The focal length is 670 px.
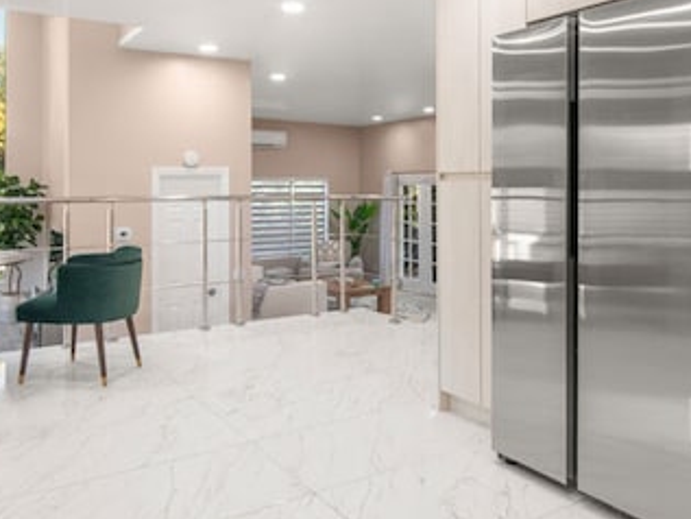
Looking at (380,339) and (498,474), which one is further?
(380,339)

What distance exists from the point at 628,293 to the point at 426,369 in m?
2.18

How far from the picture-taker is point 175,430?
10.8 ft

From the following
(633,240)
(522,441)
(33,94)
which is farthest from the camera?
(33,94)

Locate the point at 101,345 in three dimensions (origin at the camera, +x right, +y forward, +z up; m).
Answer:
(-1.41, 4.02, -0.49)

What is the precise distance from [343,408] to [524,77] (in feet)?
6.32

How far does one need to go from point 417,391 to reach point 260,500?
4.79 feet

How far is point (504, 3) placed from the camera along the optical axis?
9.49ft

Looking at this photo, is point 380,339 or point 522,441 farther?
point 380,339

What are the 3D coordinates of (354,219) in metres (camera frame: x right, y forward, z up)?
(0.18, 11.66, 0.73)

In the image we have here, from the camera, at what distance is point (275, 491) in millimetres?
2622

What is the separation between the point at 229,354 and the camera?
470 centimetres

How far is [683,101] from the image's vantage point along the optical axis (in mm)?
1979

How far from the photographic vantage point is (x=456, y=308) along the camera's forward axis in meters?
3.29

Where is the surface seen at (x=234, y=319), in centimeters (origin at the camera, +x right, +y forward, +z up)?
(-97, 602, -51)

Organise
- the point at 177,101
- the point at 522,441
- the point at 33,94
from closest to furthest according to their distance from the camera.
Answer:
the point at 522,441
the point at 177,101
the point at 33,94

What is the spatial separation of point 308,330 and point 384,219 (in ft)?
20.6

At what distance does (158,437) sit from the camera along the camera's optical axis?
10.5 ft

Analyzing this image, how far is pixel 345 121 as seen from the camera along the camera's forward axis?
11.6 metres

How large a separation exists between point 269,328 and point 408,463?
9.14 feet

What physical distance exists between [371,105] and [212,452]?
24.3ft

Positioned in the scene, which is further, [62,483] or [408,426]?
[408,426]

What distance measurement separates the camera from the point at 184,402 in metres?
3.70
